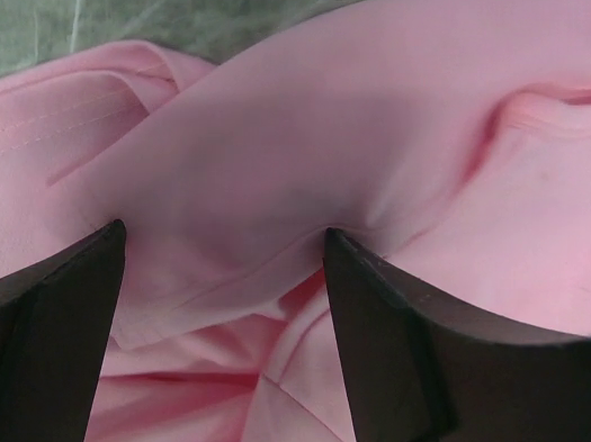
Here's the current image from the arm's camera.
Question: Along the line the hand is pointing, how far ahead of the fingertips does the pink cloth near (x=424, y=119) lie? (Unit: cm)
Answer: 2.5 cm.

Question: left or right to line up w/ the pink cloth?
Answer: Right.

